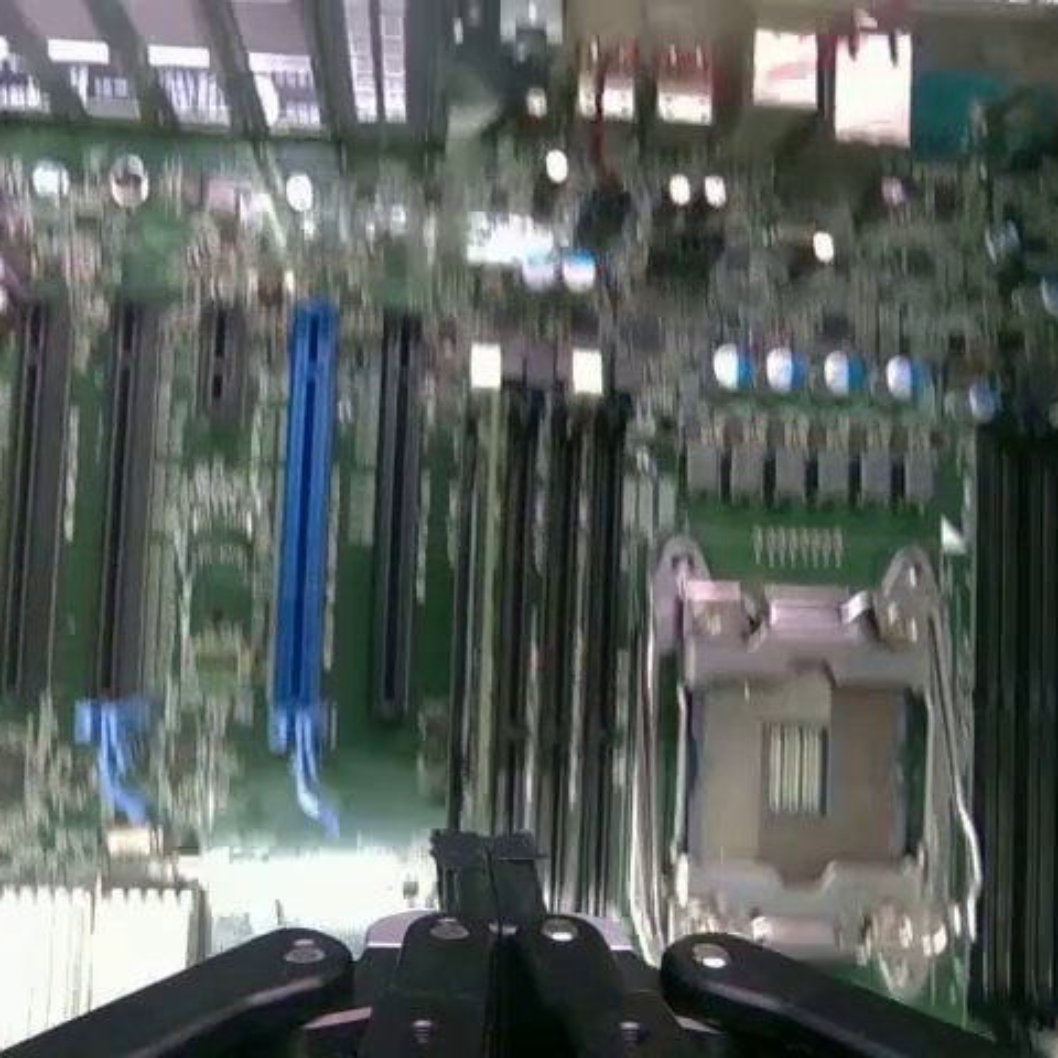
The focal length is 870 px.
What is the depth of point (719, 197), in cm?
19.7
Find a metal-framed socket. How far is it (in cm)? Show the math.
Pixel: (799, 752)
Endpoints: (677, 765), (951, 765)
Span in the image = 951 - 677 = 274 px
Real span ≈ 6.5 cm
Depth = focal length · real span / span in the image = 870 · 6.5 / 274 = 20.6 cm
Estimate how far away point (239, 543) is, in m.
0.199
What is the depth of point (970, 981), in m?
0.200
